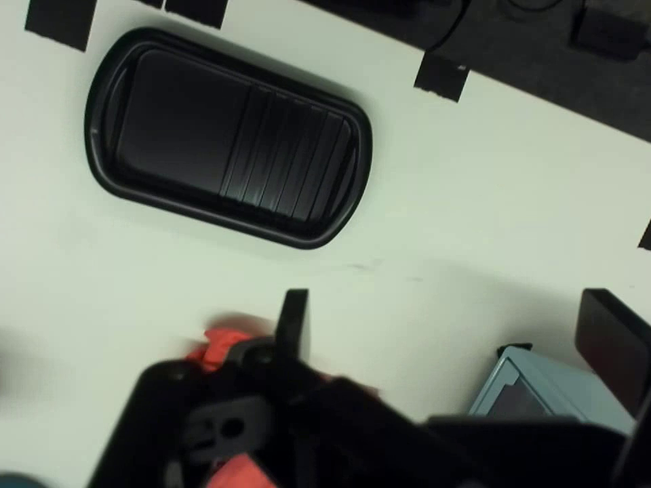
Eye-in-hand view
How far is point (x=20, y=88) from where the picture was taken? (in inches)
17.5 inches
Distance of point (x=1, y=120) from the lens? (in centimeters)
45.1 centimeters
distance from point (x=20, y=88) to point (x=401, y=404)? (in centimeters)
51.7 centimeters
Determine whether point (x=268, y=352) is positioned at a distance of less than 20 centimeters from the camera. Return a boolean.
True
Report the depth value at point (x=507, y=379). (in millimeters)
552 millimeters
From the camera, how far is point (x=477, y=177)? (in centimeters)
51.7 centimeters
